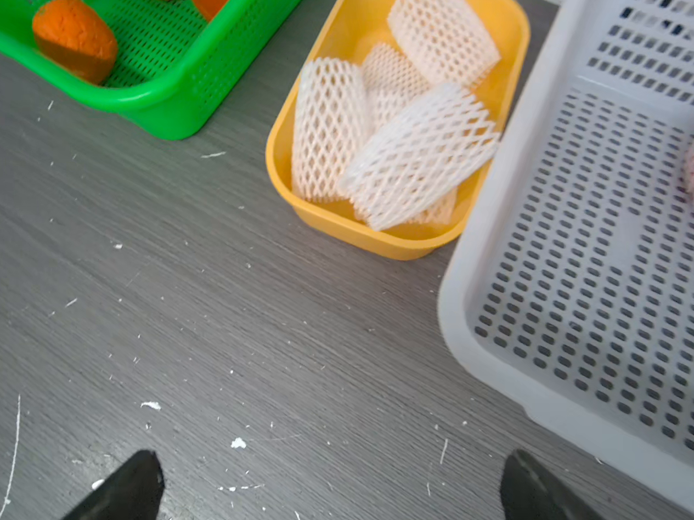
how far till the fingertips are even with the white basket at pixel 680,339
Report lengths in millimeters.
It's 166 millimeters.

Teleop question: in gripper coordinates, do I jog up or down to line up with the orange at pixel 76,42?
To aim directly at the orange at pixel 76,42, the end effector must shift, in its own frame, up.

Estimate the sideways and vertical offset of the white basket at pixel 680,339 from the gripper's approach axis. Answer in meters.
Move the gripper 0.26 meters to the right and 0.09 meters down.

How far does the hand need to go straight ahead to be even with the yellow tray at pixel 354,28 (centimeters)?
Still 35 centimeters.

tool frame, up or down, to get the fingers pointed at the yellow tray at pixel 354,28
In gripper coordinates, the vertical direction toward the yellow tray at pixel 354,28 is up.

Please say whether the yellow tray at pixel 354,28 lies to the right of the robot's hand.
Yep.

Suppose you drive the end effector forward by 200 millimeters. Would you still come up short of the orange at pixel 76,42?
Yep.

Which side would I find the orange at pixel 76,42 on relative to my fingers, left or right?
Left.

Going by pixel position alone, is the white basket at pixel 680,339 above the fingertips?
Yep.

